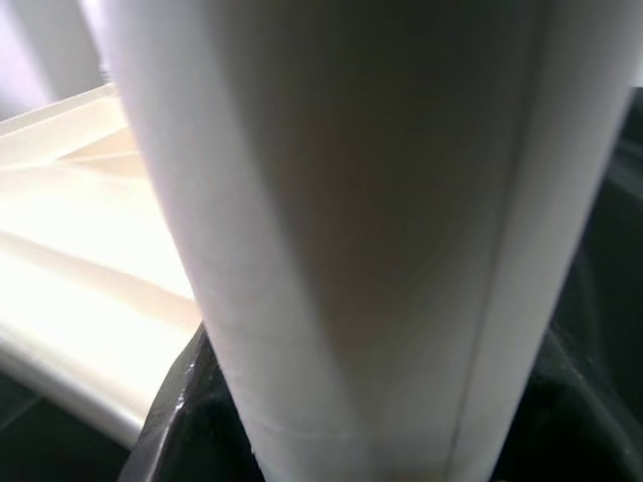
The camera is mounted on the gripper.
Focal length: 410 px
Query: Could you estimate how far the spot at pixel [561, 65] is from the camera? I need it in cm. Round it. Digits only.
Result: 7
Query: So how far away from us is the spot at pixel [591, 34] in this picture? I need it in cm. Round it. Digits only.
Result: 8
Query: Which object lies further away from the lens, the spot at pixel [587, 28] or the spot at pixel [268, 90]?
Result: spot at pixel [587, 28]
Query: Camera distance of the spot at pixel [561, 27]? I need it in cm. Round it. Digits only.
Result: 6
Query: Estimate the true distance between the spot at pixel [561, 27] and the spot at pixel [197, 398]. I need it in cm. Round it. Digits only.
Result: 8
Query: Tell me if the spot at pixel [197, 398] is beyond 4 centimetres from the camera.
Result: Yes.
